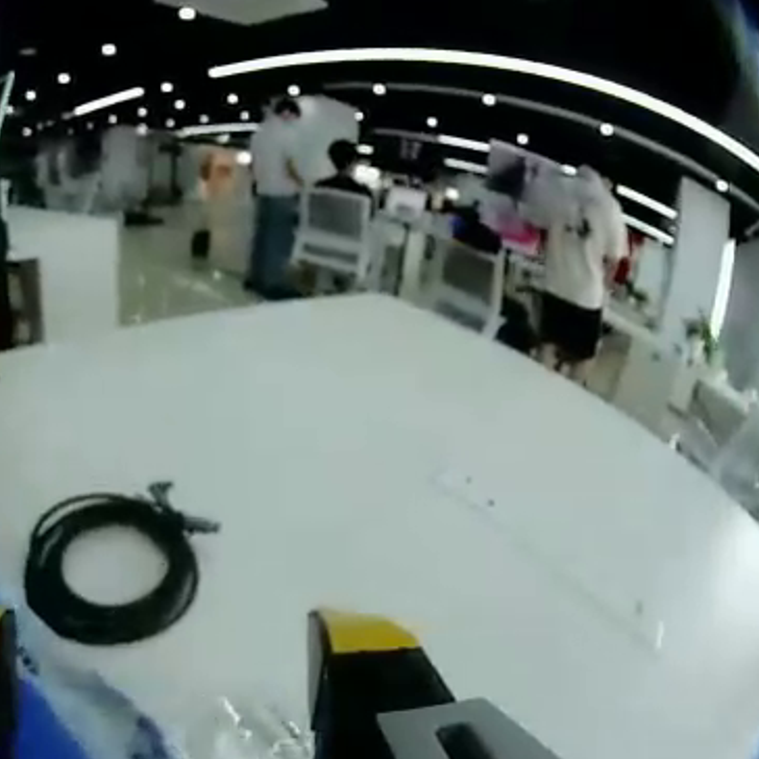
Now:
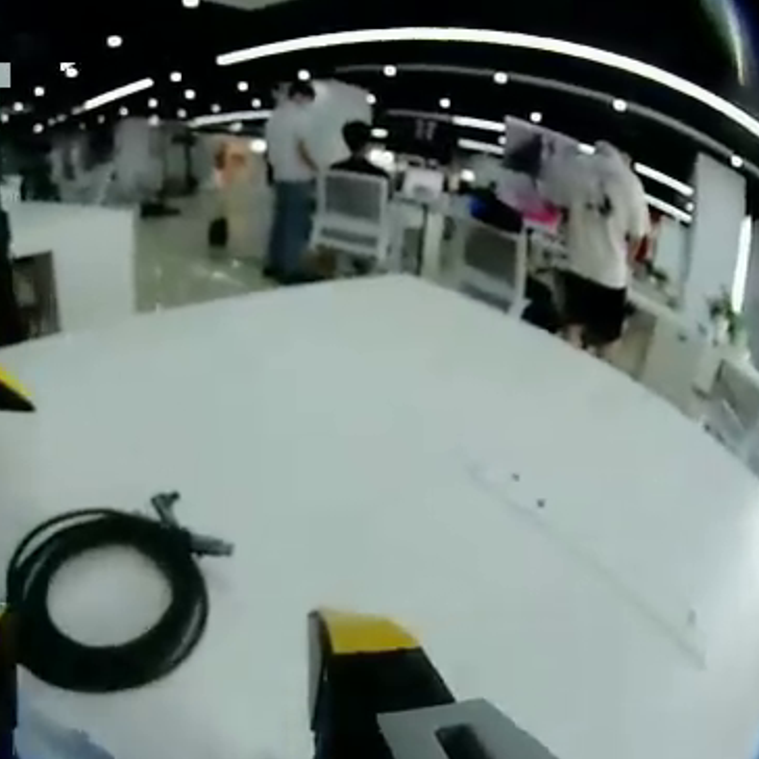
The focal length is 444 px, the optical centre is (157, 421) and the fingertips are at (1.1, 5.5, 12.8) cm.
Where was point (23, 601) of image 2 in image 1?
[40, 568]
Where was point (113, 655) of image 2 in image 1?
[118, 613]
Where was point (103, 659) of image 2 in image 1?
[109, 619]
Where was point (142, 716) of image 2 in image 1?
[147, 661]
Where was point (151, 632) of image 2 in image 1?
[151, 595]
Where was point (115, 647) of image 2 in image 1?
[120, 606]
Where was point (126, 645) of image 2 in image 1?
[130, 604]
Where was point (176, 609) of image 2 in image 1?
[171, 578]
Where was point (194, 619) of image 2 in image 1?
[187, 587]
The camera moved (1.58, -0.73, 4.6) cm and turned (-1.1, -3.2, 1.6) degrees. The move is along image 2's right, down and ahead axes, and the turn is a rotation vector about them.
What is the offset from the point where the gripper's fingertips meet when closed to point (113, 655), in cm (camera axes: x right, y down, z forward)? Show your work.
Match in image 1: (118, 613)
Lens distortion: too large to triangulate
Depth by eye ≈ 18.4 cm
Right of the camera ≈ -2.0 cm
Down from the camera ≈ 10.8 cm
Offset = (right, down, depth) − fingertips = (-2.0, 10.8, 18.4) − (1.1, 5.5, 12.8) = (-3.1, 5.3, 5.6) cm
If I closed now, would that point be between the fingertips? no
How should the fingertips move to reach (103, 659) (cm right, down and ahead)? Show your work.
Match in image 1: (109, 619)
Lens distortion: too large to triangulate
Depth by eye ≈ 18.2 cm
Right of the camera ≈ -2.5 cm
Down from the camera ≈ 11.0 cm
Offset = (right, down, depth) − fingertips = (-2.5, 11.0, 18.2) − (1.1, 5.5, 12.8) = (-3.6, 5.5, 5.4) cm
If I closed now, would that point be between the fingertips? no
